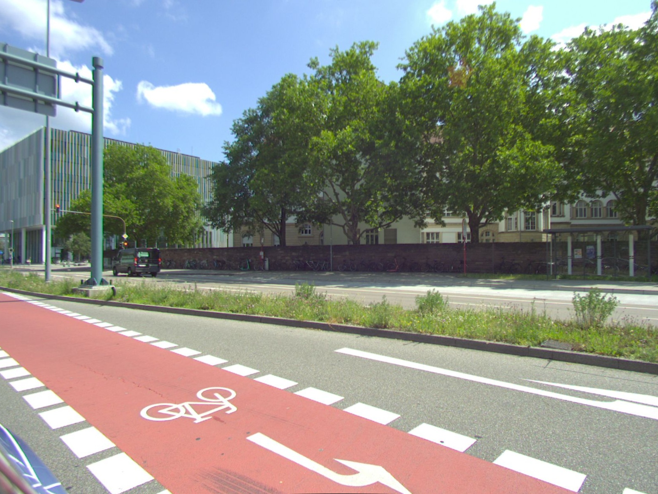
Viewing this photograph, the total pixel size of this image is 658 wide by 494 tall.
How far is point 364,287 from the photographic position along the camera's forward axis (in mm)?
21679

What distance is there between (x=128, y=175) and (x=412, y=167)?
4143 cm

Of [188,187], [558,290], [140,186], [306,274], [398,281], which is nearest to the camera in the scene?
[558,290]

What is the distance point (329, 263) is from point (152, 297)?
2450cm

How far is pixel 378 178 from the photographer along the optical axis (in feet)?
87.2

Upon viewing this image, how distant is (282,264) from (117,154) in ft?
96.3

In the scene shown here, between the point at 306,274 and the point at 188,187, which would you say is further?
the point at 188,187

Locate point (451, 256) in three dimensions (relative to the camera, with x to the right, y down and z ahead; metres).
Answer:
(9.21, 0.72, 30.57)

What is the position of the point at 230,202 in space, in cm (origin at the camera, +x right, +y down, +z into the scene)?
(-903, -393, 3789)

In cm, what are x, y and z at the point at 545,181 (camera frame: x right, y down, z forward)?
(1171, -343, 2177)

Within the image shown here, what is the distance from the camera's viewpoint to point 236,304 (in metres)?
10.4

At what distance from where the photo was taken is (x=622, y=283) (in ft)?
59.7

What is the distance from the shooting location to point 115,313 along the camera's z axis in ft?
33.5

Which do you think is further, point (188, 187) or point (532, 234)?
point (188, 187)

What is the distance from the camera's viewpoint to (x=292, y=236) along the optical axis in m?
59.4

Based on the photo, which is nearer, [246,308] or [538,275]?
[246,308]

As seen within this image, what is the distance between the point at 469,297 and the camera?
610 inches

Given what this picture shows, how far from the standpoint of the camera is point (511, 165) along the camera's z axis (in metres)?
22.0

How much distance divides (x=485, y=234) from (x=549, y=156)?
35.7 m

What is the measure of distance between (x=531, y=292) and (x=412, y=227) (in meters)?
27.2

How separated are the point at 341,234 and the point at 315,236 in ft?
47.8

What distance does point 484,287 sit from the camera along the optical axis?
64.3 ft

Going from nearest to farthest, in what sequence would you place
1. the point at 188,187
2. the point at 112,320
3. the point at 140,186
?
1. the point at 112,320
2. the point at 140,186
3. the point at 188,187
